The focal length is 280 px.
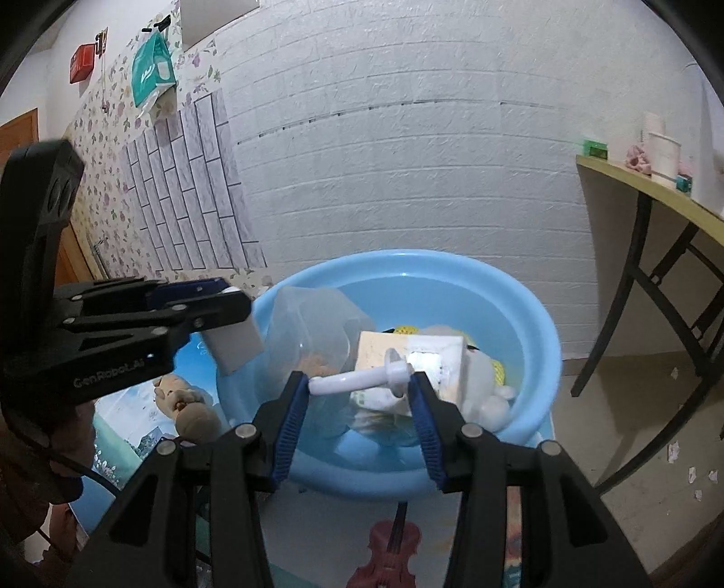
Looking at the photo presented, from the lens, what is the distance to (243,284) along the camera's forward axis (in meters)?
0.911

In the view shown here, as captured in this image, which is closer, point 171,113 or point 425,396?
point 425,396

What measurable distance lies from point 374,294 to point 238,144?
2.080 feet

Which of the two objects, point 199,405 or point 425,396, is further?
point 199,405

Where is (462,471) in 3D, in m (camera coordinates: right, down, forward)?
(0.029, 0.046, 0.063)

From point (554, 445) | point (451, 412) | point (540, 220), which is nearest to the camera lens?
point (554, 445)

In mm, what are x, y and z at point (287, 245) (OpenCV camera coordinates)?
(-206, -174, 774)

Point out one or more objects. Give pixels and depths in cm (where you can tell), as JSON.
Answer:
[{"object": "cream carton", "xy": [421, 358], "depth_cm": 14.6}, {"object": "light blue basin", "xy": [538, 326], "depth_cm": 16.7}, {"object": "small brown plush", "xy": [190, 402], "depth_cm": 21.6}, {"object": "white plastic hook", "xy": [362, 377], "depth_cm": 11.6}, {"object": "clear plastic box", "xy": [316, 317]}]

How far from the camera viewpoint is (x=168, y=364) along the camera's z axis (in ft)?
0.287

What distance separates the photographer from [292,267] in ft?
2.669

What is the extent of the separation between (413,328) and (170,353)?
0.228 meters

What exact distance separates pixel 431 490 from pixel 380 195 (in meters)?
0.634

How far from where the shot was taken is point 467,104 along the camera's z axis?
447 mm

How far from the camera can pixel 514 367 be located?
0.594 ft

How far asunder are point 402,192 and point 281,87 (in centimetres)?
41.1

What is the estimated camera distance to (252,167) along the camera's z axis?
2.134 ft

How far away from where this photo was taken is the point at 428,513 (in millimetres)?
151

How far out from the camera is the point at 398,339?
157 millimetres
